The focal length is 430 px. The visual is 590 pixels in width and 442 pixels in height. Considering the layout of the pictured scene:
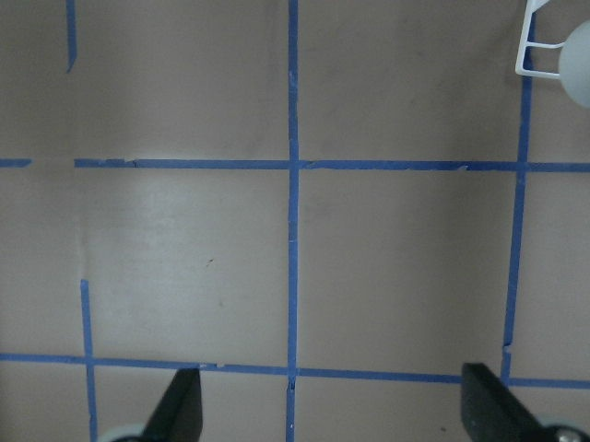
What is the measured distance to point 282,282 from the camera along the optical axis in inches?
18.97

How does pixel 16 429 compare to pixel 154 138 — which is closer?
pixel 154 138

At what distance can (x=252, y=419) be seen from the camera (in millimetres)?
508

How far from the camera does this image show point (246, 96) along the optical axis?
457mm

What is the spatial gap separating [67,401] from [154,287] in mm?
189

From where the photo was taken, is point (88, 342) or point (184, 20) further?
point (88, 342)

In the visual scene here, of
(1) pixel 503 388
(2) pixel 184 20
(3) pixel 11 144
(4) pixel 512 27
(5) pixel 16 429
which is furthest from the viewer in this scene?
(5) pixel 16 429

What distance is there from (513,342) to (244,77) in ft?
1.339

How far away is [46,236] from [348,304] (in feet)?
1.174

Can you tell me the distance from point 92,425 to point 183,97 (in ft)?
1.360

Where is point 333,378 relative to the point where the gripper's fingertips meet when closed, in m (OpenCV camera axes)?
(0.030, 0.124, 0.332)

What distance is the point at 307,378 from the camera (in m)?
0.495

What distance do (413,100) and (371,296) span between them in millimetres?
213

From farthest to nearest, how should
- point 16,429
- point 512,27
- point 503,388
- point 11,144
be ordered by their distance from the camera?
1. point 16,429
2. point 11,144
3. point 512,27
4. point 503,388

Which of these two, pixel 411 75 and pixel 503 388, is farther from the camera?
pixel 411 75

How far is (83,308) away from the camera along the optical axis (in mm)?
507

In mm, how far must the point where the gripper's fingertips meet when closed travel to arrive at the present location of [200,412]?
47

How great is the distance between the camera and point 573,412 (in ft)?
1.549

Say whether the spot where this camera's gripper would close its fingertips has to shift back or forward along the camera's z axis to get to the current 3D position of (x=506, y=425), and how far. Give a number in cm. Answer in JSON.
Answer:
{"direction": "back", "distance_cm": 4.6}

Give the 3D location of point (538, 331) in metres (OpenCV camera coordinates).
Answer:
(0.262, 0.119, 0.463)

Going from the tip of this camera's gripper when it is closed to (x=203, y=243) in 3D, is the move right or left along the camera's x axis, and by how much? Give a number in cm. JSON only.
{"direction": "left", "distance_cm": 11.7}

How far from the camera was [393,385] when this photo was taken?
486mm

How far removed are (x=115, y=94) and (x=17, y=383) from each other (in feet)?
1.237

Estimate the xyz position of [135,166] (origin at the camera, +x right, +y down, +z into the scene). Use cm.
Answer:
(-18.0, -6.1, 47.9)

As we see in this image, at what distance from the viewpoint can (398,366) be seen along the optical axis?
48.3 cm

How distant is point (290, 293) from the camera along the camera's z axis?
0.483 m

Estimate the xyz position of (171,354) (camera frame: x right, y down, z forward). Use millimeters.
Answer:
(-147, 158, 506)
